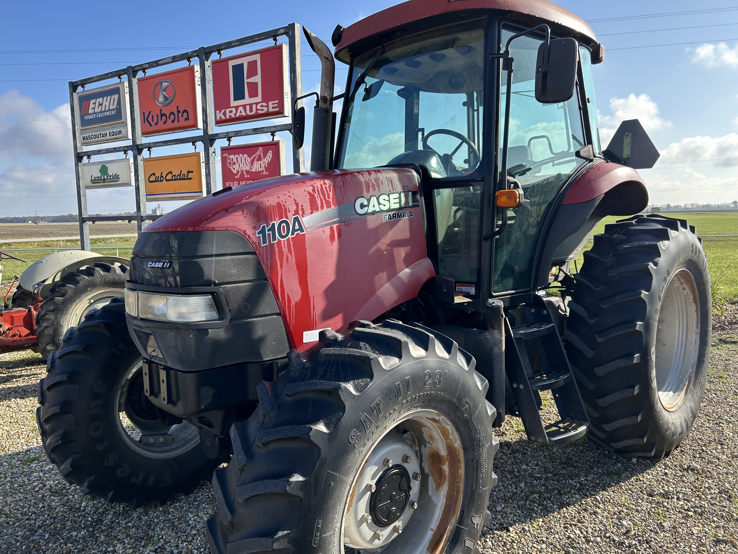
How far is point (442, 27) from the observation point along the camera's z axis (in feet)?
9.07

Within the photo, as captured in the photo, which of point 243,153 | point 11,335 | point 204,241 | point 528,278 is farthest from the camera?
point 243,153

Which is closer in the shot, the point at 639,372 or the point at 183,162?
the point at 639,372

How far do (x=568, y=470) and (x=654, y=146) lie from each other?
2498 millimetres

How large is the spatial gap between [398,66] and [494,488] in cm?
251

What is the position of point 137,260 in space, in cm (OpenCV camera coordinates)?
(-102, -7, 227)

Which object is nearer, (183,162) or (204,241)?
(204,241)

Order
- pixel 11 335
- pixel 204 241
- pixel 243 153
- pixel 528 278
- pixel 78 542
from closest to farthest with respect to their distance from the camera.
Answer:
pixel 204 241 < pixel 78 542 < pixel 528 278 < pixel 11 335 < pixel 243 153

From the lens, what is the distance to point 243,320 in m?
2.04

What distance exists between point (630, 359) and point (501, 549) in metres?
1.26

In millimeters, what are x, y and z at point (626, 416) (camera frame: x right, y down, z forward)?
(1482, 801, 2980)

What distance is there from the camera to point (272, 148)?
6883 mm

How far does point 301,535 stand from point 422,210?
5.56 feet

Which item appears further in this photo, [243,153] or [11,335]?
[243,153]

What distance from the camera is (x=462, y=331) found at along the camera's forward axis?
2797mm

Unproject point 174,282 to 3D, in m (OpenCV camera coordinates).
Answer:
(-0.76, 0.02, 2.03)

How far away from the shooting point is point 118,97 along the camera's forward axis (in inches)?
336

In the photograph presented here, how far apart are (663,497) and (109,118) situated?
9.19 m

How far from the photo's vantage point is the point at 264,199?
2.17 m

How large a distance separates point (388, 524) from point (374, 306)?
0.94m

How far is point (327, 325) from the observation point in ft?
7.54

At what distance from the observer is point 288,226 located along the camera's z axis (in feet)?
7.13

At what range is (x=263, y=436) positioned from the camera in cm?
173
